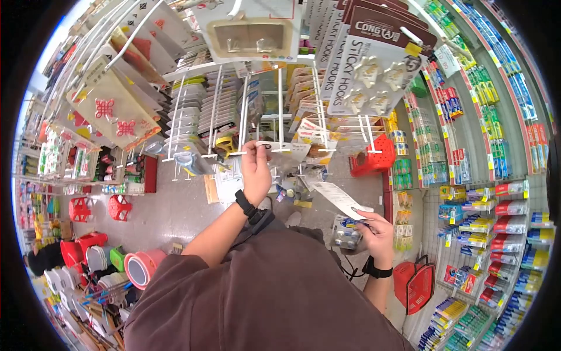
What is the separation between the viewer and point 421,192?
141.9cm

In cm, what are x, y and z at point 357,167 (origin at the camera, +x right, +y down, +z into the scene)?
(60.9, -10.6, 147.2)

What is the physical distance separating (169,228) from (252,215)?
1.599m

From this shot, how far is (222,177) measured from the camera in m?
1.195

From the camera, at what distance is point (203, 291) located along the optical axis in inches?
7.59

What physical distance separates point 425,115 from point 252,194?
1384mm

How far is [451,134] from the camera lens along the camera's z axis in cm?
76.0

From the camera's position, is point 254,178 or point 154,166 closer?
point 254,178

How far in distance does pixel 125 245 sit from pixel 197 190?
1311mm

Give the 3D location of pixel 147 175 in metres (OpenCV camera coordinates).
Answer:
(-1.335, -0.039, 1.355)

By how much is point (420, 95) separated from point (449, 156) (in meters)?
0.741

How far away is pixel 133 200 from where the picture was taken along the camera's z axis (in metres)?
1.520

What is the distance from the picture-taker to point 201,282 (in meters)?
0.215

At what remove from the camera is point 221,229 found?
0.377 meters

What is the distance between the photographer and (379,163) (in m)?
1.303

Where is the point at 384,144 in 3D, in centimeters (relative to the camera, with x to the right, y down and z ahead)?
(78.6, -28.4, 127.8)

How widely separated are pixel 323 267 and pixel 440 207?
4.078 feet

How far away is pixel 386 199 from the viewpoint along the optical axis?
1.522m

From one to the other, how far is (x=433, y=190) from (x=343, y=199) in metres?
1.472

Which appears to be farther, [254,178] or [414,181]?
[414,181]
